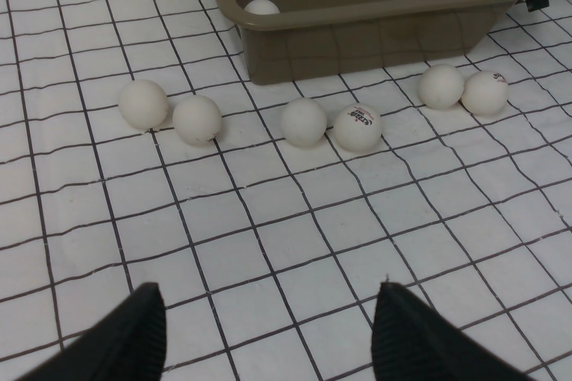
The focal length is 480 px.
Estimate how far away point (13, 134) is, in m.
0.398
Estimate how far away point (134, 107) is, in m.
0.393
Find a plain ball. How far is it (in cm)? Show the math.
Location: (142, 102)
Opposite edges: (130, 82), (156, 126)
Span in the image = √((156 - 130)² + (126 - 82)²) = 51 px
Actual span ≈ 4.1 cm
Distance from the camera = focal length · actual span / span in the image = 480 · 4.1 / 51 = 38.6 cm
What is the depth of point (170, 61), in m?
0.469
